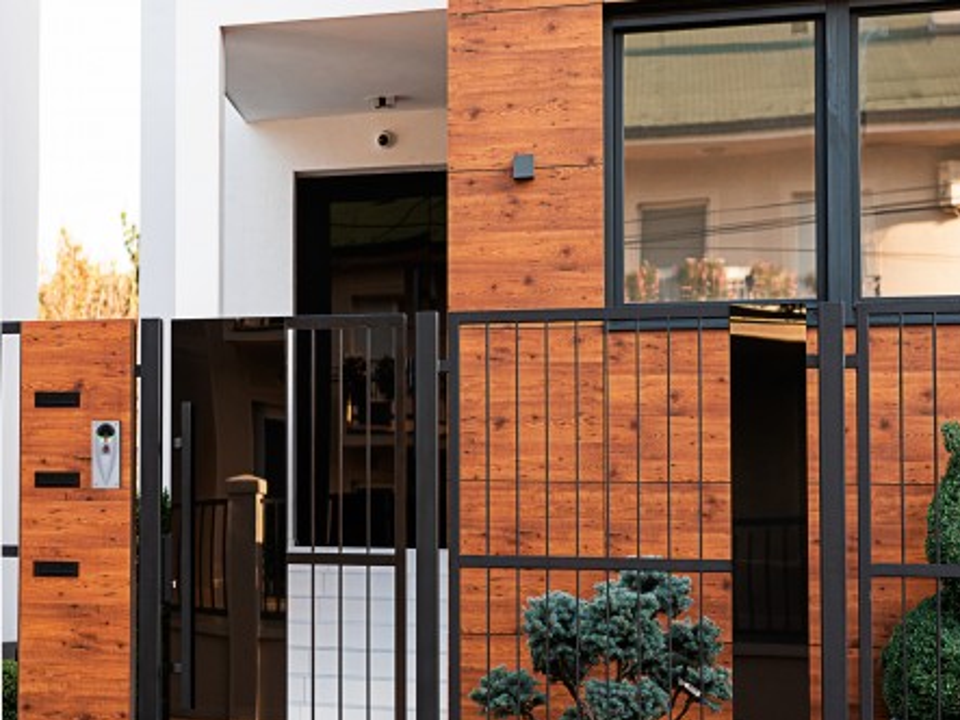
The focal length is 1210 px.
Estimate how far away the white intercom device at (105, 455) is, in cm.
541.8
